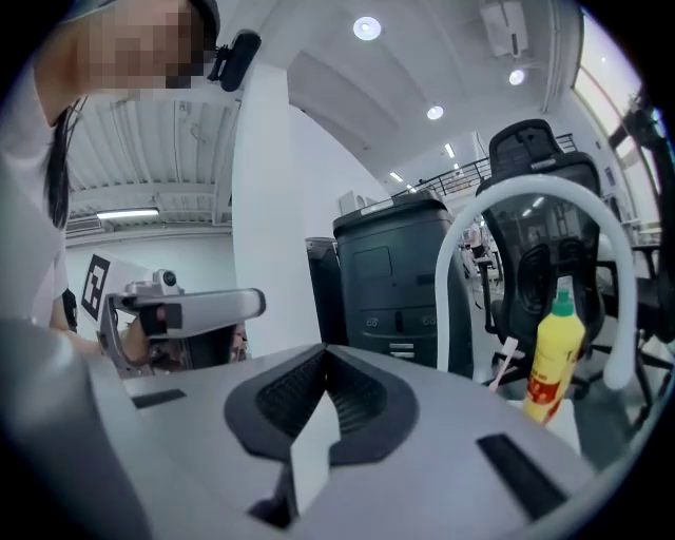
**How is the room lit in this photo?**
The room is brightly lit by white ceiling lights, with daylight coming in at the right.

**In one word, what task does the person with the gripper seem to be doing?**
Demonstrating

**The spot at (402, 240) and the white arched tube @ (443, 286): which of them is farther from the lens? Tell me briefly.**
The spot at (402, 240) is deeper.

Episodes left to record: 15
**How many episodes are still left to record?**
There are 15 episodes left to record.

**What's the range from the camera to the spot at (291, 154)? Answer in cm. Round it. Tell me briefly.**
62 cm or so.

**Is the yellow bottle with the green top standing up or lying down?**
Standing roughly upright

